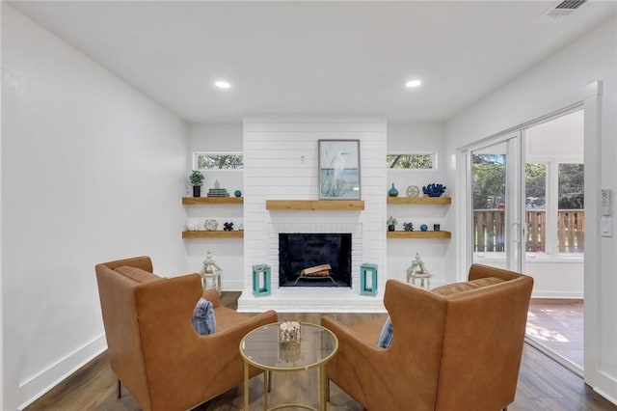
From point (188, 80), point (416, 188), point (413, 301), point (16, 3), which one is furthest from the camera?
point (416, 188)

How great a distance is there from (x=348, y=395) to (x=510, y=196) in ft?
9.01

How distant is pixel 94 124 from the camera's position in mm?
2518

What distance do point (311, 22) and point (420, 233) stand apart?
10.9 feet

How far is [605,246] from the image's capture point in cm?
196

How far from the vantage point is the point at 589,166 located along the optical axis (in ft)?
6.79

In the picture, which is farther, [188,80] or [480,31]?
[188,80]

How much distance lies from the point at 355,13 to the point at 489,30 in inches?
41.1

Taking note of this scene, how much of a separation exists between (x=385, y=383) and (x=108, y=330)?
1746 millimetres

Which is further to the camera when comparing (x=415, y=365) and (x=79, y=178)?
(x=79, y=178)

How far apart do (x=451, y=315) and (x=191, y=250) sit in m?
4.06

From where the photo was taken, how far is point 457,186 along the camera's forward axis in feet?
13.3

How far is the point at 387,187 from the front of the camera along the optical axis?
173 inches

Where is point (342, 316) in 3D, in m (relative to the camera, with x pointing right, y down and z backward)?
(0.43, 1.38, -3.39)

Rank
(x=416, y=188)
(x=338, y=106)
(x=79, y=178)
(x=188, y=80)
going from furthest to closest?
1. (x=416, y=188)
2. (x=338, y=106)
3. (x=188, y=80)
4. (x=79, y=178)

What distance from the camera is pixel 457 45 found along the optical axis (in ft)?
7.30

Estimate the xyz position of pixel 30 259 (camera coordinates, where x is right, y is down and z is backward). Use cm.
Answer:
(-197, 38, -194)

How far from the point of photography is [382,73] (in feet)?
8.86

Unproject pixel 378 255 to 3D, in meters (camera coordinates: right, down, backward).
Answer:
(1.01, 0.71, -3.93)

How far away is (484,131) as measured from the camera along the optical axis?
3.33 meters

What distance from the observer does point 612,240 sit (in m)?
1.92

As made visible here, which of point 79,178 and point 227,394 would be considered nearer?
point 227,394

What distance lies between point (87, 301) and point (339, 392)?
2292 millimetres
